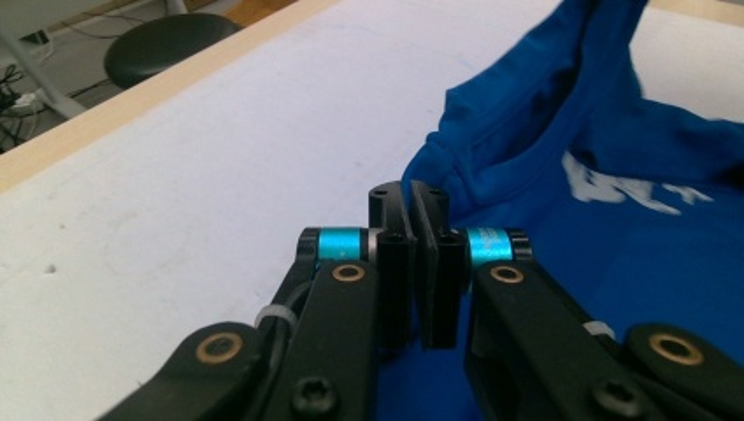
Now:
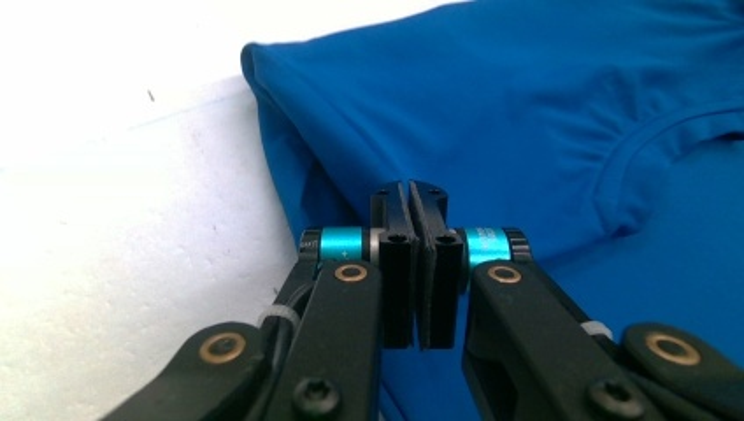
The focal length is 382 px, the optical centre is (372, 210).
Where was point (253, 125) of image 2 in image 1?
hidden
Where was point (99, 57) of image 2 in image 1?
[96, 364]
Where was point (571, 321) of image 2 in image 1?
on the gripper
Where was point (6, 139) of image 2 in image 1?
out of view
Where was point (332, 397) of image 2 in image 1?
on the gripper
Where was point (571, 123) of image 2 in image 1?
hidden
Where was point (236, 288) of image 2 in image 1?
out of view
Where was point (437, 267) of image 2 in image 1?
on the gripper
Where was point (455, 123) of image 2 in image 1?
hidden
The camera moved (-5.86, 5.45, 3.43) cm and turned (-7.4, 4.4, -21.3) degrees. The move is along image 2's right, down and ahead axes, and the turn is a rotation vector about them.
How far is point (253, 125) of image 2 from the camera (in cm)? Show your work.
In image 1: hidden, so can't triangulate
Depth ≈ 14.4 cm
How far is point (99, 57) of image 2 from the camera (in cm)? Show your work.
In image 1: (96, 364)
Lens distortion: small
With the camera's turn undone = (96, 364) rotated by (7.4, -4.4, 21.3) degrees = (27, 200)
Shift in y = 200 - 57 = 143 px
Pixels from centre = 200 - 210 = -10 px
Depth = (focal length · move down - pixels from centre · move ahead) / shift = (382 · 5.45 - (-10) · 3.43) / 143 = (2081.9 - (-34.3)) / 143 = 2116.2 / 143 = 14.8 cm
